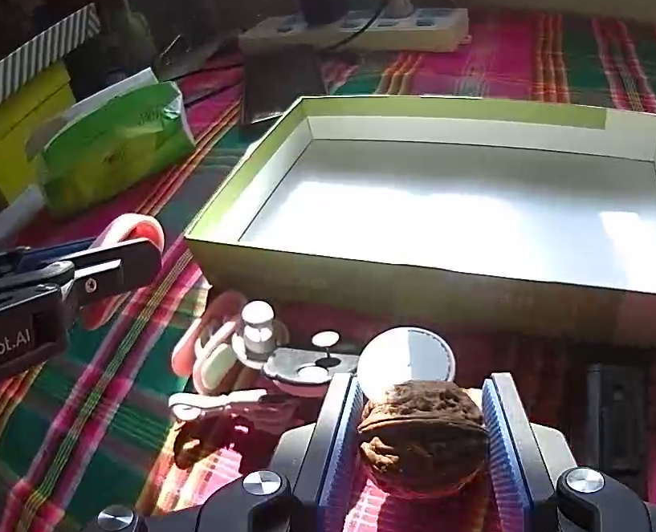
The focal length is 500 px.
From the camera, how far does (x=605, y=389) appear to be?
152mm

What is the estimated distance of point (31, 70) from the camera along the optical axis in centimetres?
40.2

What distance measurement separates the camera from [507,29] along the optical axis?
46.3 cm

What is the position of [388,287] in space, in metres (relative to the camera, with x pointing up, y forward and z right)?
(-0.009, 0.210, 0.026)

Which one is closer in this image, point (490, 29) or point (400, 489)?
point (400, 489)

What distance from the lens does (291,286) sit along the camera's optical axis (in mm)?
236

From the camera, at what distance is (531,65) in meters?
0.389

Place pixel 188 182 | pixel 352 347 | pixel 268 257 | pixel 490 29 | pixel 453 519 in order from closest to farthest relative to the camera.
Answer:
1. pixel 453 519
2. pixel 352 347
3. pixel 268 257
4. pixel 188 182
5. pixel 490 29

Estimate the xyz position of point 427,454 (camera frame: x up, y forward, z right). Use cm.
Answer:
(-4.1, 9.9, 2.0)

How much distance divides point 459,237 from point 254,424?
0.455 feet

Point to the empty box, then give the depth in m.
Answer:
(445,280), 0.192 m

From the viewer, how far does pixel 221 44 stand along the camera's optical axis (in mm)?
617

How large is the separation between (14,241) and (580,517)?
45.6 centimetres

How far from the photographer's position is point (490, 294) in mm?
188

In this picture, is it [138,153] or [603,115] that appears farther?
[138,153]

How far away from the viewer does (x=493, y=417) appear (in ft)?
0.322

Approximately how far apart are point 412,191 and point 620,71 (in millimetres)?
257

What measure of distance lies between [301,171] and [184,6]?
43.6 centimetres
